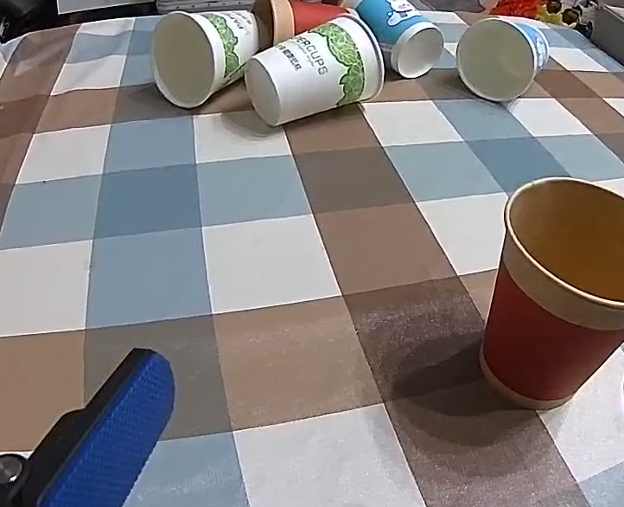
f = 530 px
<question>I want to know how far the checked tablecloth seen at (x=261, y=254) is from the camera. Use a full sentence.</question>
<answer>By my estimate, the checked tablecloth seen at (x=261, y=254) is 275 mm from the camera.</answer>
<question>In this picture, how far from the camera is the blue-white cup seen at (x=395, y=25)? Use a full sentence.</question>
<answer>The range from the camera to the blue-white cup seen at (x=395, y=25) is 408 mm.</answer>
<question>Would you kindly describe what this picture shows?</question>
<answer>A red and tan paper cup stands upright on a blue, brown and white checked tablecloth, with several other paper cups lying on their sides behind it and a blue and black gripper finger at the lower left.</answer>
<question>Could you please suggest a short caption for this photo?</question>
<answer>Paper cups on a checked tablecloth</answer>
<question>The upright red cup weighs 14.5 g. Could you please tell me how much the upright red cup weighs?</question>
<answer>The upright red cup weighs 14.5 g.</answer>
